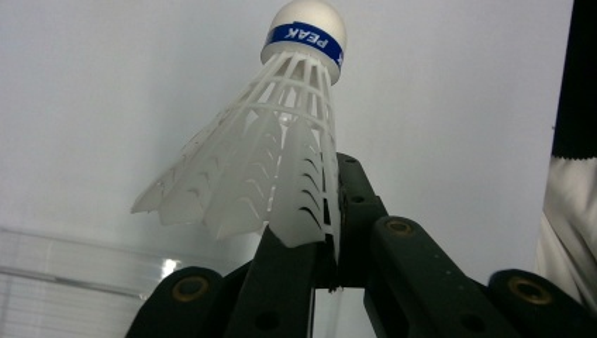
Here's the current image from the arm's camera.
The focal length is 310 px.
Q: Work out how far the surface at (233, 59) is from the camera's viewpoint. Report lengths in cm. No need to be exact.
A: 25 centimeters
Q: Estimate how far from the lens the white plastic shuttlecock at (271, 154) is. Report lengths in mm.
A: 84 millimeters
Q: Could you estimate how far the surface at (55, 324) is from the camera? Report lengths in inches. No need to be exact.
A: 10 inches
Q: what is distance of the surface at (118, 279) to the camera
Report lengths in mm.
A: 244 millimeters
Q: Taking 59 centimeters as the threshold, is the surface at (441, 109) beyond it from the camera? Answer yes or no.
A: no
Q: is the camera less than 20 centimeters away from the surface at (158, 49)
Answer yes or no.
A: no
